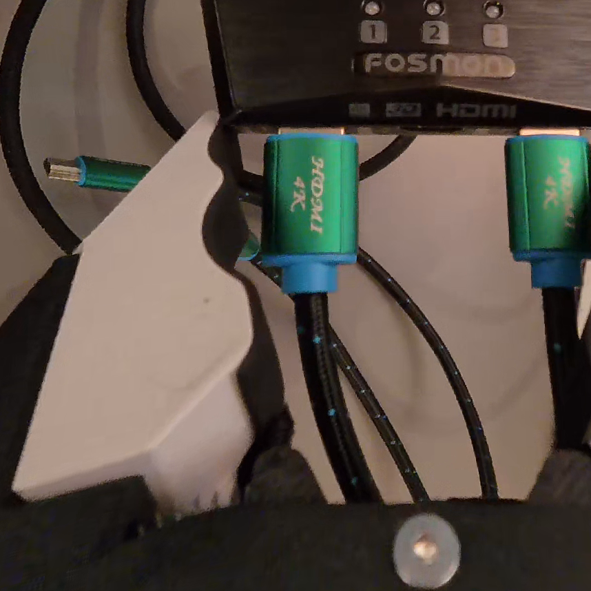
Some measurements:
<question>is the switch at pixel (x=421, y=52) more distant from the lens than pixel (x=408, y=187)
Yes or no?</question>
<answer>no</answer>
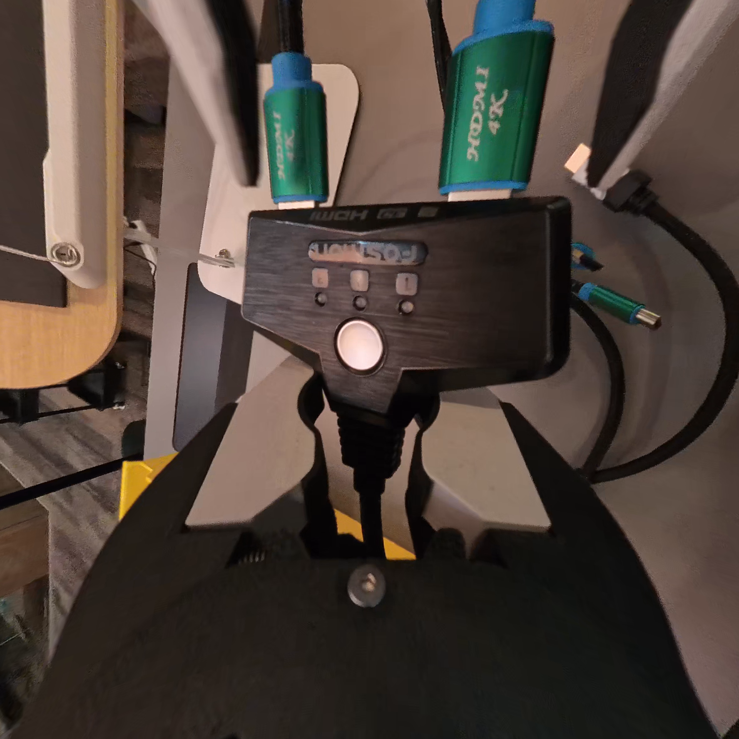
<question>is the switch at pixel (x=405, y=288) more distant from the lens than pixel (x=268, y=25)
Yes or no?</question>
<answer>no</answer>
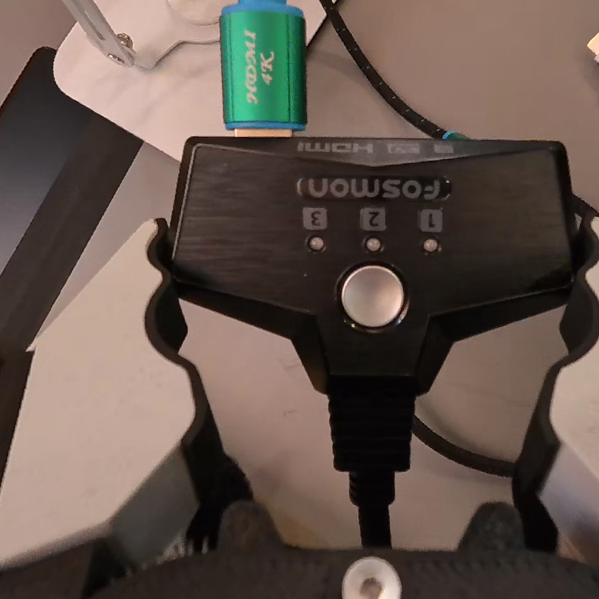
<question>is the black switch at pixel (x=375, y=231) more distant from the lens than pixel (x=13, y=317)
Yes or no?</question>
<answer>no</answer>
